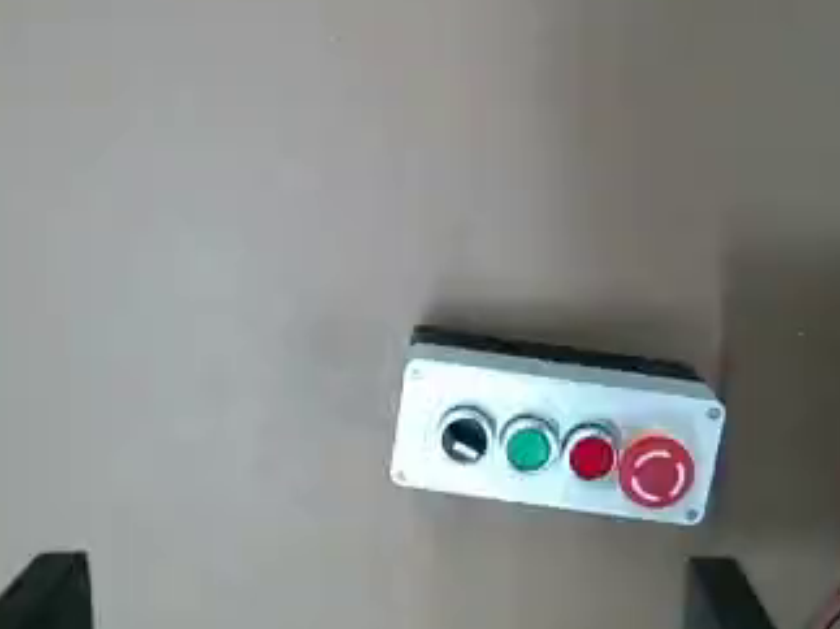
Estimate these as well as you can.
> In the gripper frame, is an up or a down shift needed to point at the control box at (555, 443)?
down
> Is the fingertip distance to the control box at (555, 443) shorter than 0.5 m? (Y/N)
Y
